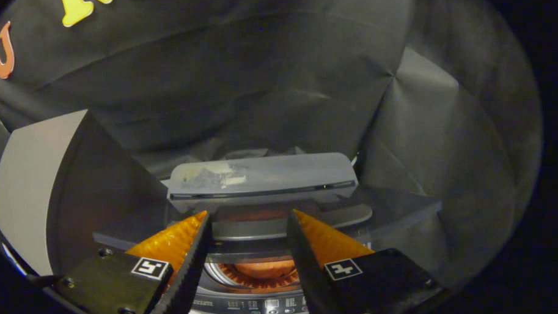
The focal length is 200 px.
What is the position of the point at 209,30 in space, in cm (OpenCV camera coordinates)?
(-15.9, -35.4, 37.4)

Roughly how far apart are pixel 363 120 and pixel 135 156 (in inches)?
41.24

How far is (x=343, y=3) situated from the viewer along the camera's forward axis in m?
0.353

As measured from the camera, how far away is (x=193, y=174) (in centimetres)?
34.6

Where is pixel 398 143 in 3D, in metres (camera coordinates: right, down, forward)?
(0.393, -0.042, 0.574)

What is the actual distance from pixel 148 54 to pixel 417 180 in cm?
91.5

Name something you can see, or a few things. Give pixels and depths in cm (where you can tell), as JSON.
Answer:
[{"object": "washing machine", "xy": [255, 297]}, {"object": "clothes", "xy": [264, 269], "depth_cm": 67.4}]

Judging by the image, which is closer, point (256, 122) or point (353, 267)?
point (353, 267)

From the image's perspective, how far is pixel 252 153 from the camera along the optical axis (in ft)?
3.299

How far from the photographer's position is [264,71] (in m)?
0.567

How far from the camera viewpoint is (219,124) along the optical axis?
0.772 meters

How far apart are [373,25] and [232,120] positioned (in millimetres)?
650

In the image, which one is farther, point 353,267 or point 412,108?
point 412,108

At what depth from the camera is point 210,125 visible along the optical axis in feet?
2.487

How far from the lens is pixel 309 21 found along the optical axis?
0.413 metres

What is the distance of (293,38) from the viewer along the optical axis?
1.516 feet

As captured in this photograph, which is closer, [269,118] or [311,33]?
[311,33]

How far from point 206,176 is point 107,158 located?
0.181 m
